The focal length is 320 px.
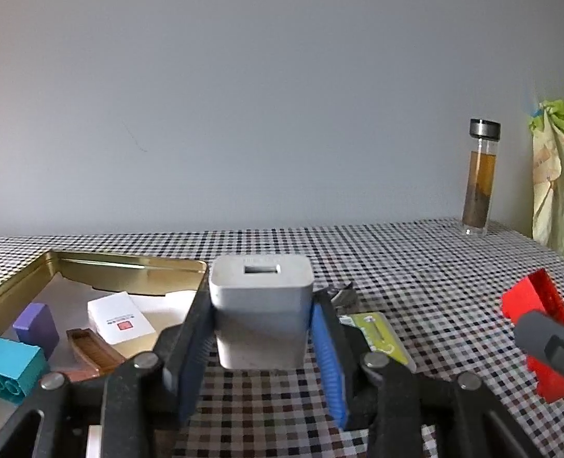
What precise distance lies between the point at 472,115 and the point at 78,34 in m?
0.770

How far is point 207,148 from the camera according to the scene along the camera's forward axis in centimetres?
49.0

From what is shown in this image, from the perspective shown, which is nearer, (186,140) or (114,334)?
(114,334)

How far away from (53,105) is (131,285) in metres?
0.378

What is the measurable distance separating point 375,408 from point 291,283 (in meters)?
0.052

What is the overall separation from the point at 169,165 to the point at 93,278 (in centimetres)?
24.8

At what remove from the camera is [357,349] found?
3.41 inches

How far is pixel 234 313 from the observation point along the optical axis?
0.109m

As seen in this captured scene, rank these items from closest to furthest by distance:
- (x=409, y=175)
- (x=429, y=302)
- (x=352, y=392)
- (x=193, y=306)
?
(x=352, y=392) → (x=193, y=306) → (x=429, y=302) → (x=409, y=175)

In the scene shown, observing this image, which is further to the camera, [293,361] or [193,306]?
[293,361]

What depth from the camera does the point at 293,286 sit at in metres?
0.106

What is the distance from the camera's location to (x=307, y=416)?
0.611 ft

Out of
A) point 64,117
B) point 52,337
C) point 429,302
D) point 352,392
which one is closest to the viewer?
point 352,392

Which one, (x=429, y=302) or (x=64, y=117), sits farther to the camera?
(x=64, y=117)

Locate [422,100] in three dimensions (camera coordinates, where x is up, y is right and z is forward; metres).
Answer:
(0.238, 0.268, 0.520)

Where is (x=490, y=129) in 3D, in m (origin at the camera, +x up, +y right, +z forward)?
(0.172, 0.376, 0.457)

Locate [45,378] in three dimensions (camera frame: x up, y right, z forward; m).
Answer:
(-0.041, -0.062, 0.060)

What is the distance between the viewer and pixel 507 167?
596 mm

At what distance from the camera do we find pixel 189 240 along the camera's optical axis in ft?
1.562

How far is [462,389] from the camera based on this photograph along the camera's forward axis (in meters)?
0.064

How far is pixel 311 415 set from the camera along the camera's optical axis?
187 millimetres

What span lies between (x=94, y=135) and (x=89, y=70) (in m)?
0.116

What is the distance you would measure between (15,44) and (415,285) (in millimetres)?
767
